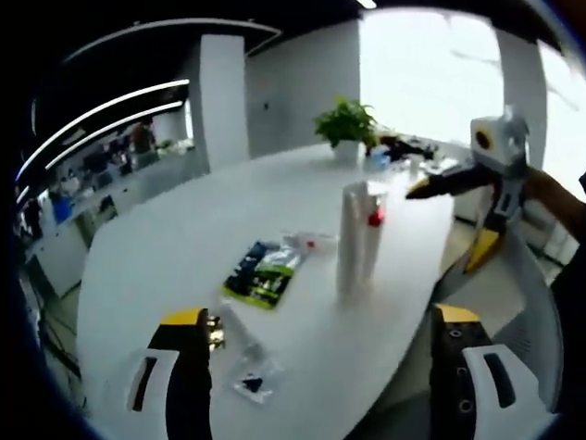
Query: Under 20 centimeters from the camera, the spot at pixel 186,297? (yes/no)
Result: no
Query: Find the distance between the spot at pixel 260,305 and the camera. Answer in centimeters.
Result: 28.7 centimeters
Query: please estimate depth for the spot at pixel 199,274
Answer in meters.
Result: 0.358 meters
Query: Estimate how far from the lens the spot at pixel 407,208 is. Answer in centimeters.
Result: 51.5 centimeters
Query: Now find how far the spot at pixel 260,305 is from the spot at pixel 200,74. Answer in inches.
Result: 107.9 inches
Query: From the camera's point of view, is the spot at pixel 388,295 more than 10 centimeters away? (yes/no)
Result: yes
